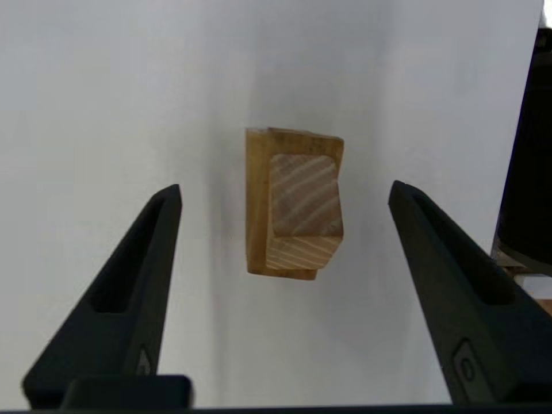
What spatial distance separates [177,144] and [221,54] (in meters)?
0.046

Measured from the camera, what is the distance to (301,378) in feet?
0.737

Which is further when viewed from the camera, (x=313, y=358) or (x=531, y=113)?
(x=531, y=113)

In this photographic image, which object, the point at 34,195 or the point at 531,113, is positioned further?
the point at 531,113

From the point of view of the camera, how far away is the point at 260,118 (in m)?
0.178

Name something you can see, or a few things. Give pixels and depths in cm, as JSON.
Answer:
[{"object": "wooden block", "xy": [294, 203], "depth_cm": 12.3}]

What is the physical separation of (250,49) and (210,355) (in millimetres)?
167

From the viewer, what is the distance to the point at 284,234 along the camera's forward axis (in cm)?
11.9

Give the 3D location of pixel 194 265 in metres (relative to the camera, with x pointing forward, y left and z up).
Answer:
(0.197, 0.044, -0.032)

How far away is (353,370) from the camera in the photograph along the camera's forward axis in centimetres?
22.7

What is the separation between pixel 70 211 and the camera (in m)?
0.182

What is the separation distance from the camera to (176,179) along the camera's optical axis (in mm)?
182

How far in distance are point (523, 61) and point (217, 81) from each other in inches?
5.84

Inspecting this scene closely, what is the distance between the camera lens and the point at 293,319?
0.696 ft

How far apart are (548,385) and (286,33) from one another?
157 mm

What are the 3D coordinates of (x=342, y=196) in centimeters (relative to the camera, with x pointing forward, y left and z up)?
(19.4, -3.4, 0.5)

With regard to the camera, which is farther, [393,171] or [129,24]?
[393,171]

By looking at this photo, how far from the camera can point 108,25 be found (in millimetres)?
160
